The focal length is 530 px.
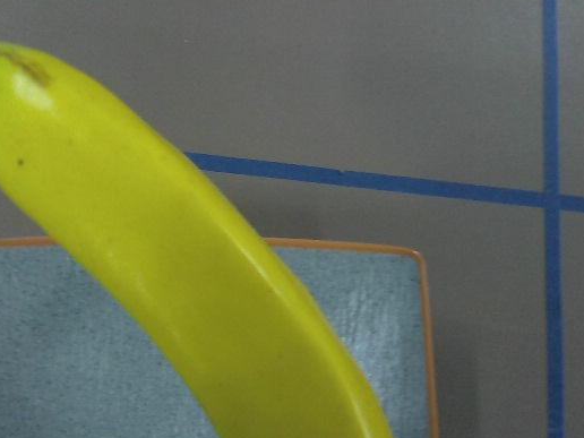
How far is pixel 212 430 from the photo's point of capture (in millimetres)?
254

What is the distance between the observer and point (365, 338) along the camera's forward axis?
0.258 metres

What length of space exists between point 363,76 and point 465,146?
79mm

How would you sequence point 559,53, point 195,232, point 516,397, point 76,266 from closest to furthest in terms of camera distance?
point 195,232
point 76,266
point 516,397
point 559,53

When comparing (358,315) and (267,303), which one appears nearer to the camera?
(267,303)

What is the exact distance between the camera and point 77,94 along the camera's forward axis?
0.418 feet

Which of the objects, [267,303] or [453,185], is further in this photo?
[453,185]

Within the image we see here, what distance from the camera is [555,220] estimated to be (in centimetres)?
33.4

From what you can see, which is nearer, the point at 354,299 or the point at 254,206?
the point at 354,299

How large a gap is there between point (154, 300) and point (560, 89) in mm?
325

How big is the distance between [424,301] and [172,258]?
16.2 centimetres

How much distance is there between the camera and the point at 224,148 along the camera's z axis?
12.61 inches

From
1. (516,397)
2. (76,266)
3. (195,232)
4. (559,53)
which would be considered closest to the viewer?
(195,232)

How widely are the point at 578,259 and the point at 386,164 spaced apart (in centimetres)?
13.5

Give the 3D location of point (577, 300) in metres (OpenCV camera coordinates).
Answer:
(0.177, 0.051, 0.327)

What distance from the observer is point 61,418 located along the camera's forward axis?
0.800 ft

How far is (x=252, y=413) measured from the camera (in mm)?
124

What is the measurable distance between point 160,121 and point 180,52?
0.153ft

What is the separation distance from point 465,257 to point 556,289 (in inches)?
2.37

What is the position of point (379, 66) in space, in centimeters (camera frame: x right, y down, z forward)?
(5.6, -9.8, 34.0)

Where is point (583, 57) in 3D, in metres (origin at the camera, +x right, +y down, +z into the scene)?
(0.195, -0.108, 0.355)

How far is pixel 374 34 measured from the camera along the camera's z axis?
0.343 metres

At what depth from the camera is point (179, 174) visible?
12.3 centimetres
